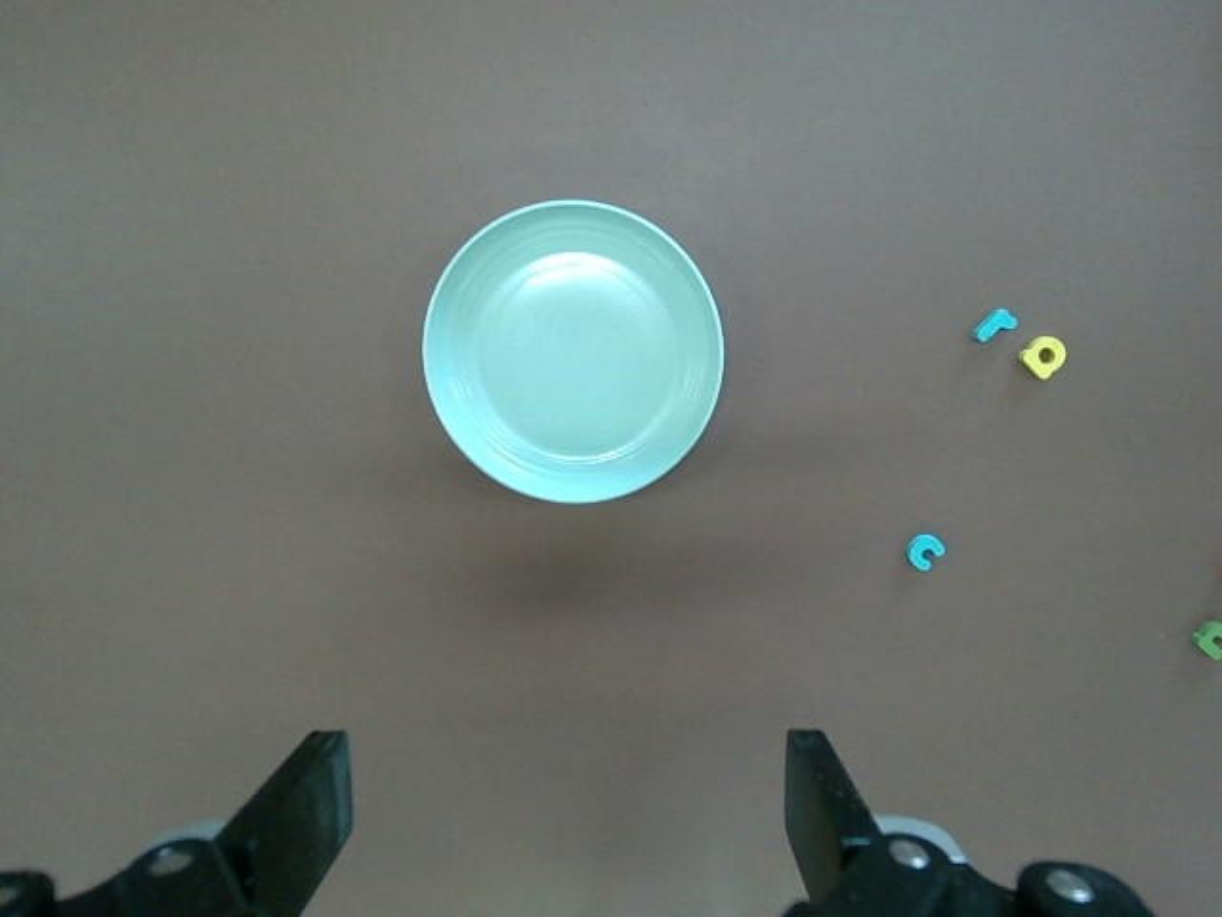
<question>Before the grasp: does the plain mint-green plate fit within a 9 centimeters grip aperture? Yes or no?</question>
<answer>No.</answer>
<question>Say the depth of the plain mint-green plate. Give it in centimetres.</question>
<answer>50.5</answer>
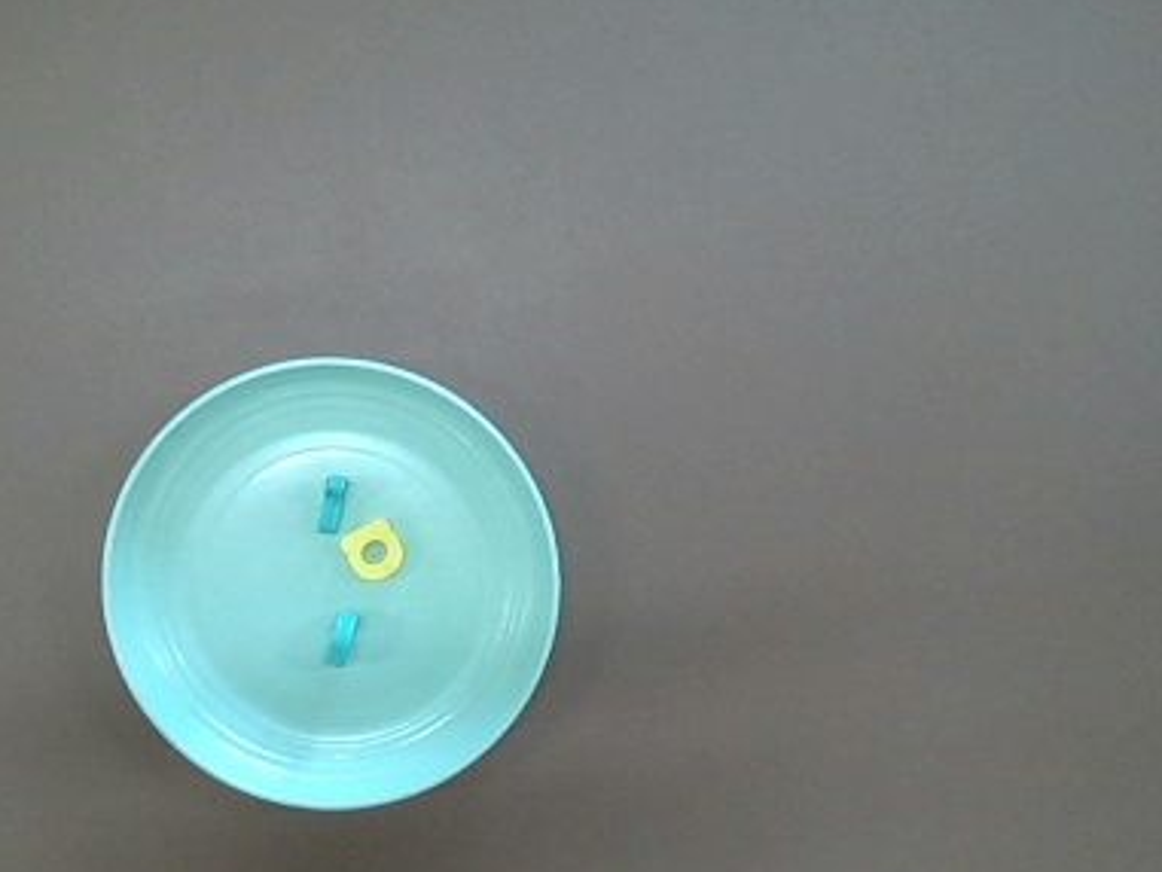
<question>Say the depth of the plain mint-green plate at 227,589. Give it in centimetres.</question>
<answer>53.1</answer>
